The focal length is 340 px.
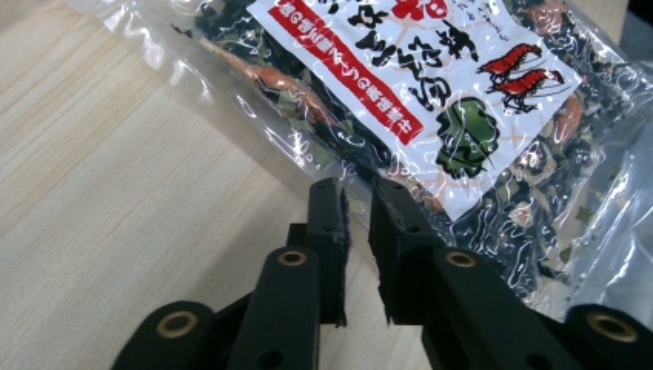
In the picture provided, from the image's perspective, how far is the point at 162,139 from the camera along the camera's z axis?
0.410ft

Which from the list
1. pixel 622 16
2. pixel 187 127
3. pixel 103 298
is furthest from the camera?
pixel 622 16

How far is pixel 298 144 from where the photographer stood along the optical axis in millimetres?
124

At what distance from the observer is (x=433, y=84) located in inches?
5.37

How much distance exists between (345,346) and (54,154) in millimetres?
121

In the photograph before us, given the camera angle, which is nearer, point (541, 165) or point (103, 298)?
point (103, 298)

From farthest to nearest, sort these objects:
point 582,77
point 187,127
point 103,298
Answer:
point 582,77
point 187,127
point 103,298

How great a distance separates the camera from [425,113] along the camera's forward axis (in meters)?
0.13

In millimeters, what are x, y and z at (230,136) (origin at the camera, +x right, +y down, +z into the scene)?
(-38, -19, 131)

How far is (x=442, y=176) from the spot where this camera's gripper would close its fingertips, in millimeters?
37

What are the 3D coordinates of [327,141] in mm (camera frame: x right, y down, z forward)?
(0, -16, 122)

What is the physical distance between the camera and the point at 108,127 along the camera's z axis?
12.2 cm

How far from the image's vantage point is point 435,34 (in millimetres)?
145

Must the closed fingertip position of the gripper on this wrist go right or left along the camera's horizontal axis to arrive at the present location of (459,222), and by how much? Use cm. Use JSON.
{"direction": "right", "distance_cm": 3.9}

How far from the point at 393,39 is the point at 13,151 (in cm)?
14.6

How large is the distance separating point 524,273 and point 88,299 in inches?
5.85

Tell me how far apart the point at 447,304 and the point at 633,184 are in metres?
0.15

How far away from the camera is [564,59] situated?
0.16 metres

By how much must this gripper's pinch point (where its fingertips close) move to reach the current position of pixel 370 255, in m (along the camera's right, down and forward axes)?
(0.006, 0.018, 0.007)

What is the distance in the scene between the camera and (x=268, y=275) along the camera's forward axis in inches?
2.55

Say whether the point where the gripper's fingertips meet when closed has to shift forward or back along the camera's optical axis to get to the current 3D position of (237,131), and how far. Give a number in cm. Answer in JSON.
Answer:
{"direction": "forward", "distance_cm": 1.9}

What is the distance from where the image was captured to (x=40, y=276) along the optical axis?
0.340 feet

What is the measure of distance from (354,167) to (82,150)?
3.84 inches

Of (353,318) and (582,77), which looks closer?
(353,318)

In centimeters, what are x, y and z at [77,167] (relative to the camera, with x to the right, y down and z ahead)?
(-8.7, -0.6, 11.6)

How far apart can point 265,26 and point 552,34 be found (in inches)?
5.57

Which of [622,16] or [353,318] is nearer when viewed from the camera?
[353,318]
